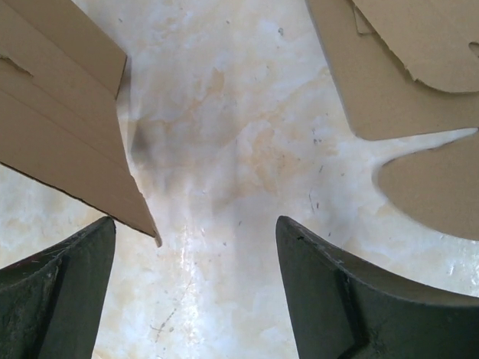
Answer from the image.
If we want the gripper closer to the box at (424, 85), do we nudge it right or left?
right

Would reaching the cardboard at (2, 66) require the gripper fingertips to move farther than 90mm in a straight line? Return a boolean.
true

